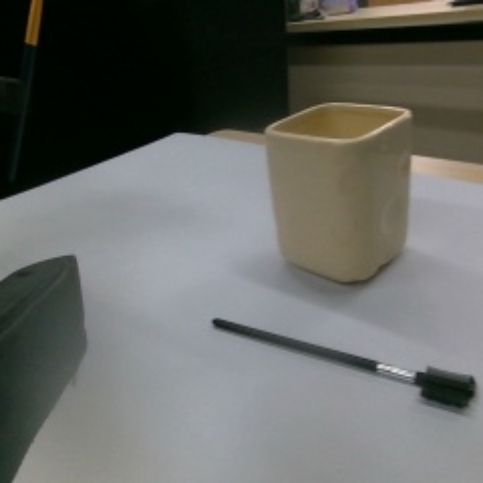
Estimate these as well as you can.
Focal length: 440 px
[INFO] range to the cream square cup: 26.2 cm
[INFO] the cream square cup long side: 13.7 cm
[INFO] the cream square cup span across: 9.7 cm
